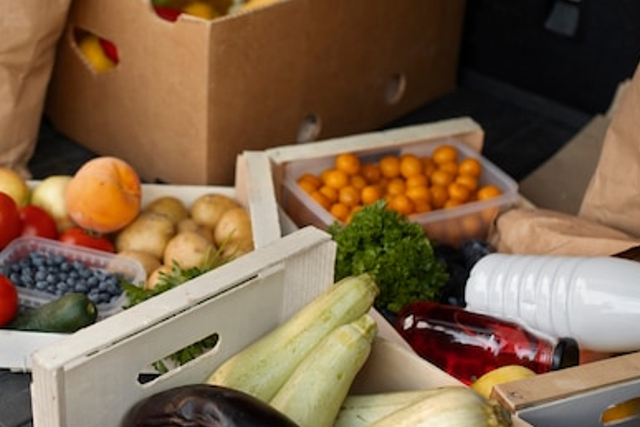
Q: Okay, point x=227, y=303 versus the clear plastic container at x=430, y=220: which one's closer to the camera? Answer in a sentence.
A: In the depth comparison of point x=227, y=303 and the clear plastic container at x=430, y=220, the closer one is point x=227, y=303.
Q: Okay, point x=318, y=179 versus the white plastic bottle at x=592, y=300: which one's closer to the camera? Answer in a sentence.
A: In the depth comparison of point x=318, y=179 and the white plastic bottle at x=592, y=300, the closer one is the white plastic bottle at x=592, y=300.
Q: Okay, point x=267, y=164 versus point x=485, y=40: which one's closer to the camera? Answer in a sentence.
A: In the depth comparison of point x=267, y=164 and point x=485, y=40, the closer one is point x=267, y=164.
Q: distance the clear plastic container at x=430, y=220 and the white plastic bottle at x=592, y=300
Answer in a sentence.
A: The actual distance between the clear plastic container at x=430, y=220 and the white plastic bottle at x=592, y=300 is close to 0.9ft.
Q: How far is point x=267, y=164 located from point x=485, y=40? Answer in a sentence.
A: The actual distance between point x=267, y=164 and point x=485, y=40 is close to 1.7ft.
